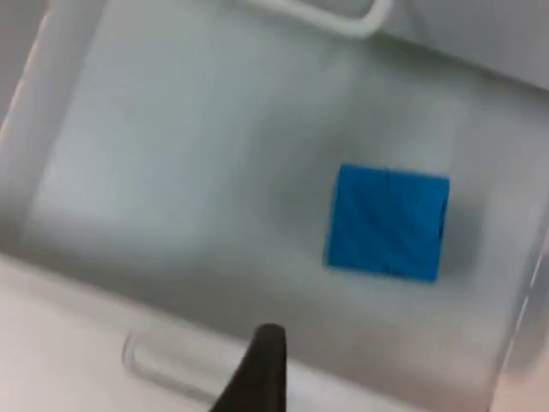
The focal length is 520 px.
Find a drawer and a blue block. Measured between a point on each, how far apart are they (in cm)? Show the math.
Drawer: at (171, 163), depth ≈ 30.5 cm
Blue block: at (389, 221), depth ≈ 23.7 cm
Gap in the image plane ≈ 11.7 cm
Depth gap = 30.5 - 23.7 = 6.8 cm
Total distance = sqrt(gap in the image plane^2 + depth gap^2) = sqrt(11.7^2 + 6.8^2) = 13.5 cm
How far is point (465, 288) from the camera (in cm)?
29.2
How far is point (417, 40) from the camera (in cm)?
21.5
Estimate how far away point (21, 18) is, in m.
0.32
